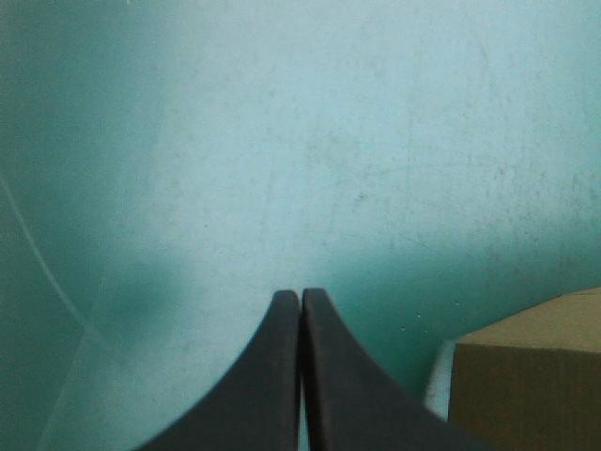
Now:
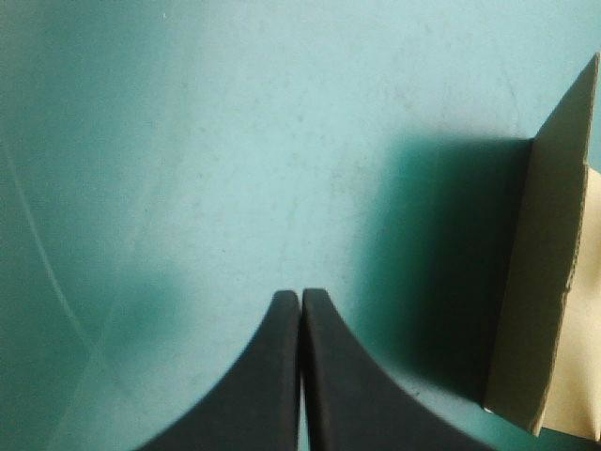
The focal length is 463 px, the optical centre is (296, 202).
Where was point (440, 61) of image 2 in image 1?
[409, 27]
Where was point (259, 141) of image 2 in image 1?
[232, 118]
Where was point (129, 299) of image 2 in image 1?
[116, 276]
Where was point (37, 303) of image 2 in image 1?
[28, 285]
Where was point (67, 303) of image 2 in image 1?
[57, 283]
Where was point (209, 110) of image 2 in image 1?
[181, 91]
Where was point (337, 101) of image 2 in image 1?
[308, 73]
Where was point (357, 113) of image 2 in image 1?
[328, 84]
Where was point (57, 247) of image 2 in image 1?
[43, 232]
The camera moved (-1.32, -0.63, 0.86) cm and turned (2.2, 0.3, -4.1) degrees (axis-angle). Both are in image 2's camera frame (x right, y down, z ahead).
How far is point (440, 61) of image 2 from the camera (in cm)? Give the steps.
Match in image 1: (409, 27)
Lens distortion: small
Without the rotation = (409, 27) rotated by (-2.2, -0.3, 4.1) degrees = (416, 55)
Shift in x = 416 − 440 = -24 px
Pixels from centre = 416 − 296 = 120 px
Depth = (focal length × move right − pixels from centre × move ahead) ÷ shift = (463 × (-1.32) − 120 × 0.86) ÷ (-24) = (-611.16 − 103.2) ÷ (-24) = -714.36 ÷ (-24) = 29.8 cm
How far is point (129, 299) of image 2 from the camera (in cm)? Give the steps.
Match in image 1: (116, 276)
Lens distortion: small
Without the rotation = (116, 276) rotated by (-2.2, -0.3, 4.1) degrees = (107, 281)
Shift in x = 107 − 129 = -22 px
Pixels from centre = 107 − 296 = -189 px
Depth = (focal length × move right − pixels from centre × move ahead) ÷ shift = (463 × (-1.32) − (-189) × 0.86) ÷ (-22) = (-611.16 − (-162.54)) ÷ (-22) = -448.62 ÷ (-22) = 20.4 cm
